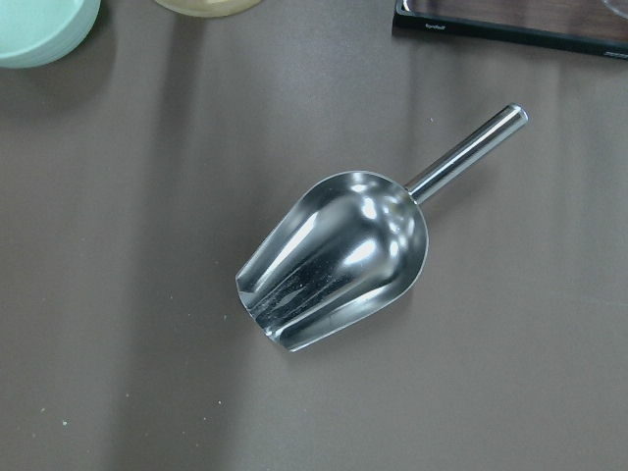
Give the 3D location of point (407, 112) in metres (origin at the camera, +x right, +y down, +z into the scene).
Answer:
(0.073, -0.097, 0.360)

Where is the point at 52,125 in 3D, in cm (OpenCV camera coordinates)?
(-20.8, -8.6, 35.8)

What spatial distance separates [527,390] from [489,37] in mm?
277

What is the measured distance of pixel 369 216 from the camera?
0.321 metres

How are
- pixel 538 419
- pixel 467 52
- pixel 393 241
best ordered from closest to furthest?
pixel 393 241 → pixel 538 419 → pixel 467 52

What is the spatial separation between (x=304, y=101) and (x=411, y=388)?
237 mm

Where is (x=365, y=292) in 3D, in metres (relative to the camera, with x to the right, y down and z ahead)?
(0.036, 0.042, 0.324)

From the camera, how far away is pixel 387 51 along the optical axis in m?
0.364

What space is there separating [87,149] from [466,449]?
0.371 meters

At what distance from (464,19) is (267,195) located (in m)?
0.207

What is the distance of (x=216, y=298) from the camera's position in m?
0.348

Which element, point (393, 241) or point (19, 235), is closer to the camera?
point (393, 241)

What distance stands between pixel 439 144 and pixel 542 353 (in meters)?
0.179

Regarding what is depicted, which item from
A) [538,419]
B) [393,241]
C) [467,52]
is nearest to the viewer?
[393,241]

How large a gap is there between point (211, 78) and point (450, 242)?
23.0cm

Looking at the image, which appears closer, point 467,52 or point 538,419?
point 538,419

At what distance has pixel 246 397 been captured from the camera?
0.342 meters

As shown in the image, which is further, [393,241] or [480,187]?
[480,187]

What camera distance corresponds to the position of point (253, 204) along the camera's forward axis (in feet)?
1.162

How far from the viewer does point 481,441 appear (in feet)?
1.117

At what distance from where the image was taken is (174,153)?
357 mm

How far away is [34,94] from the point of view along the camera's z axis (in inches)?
14.17

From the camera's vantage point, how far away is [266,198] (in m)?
0.355
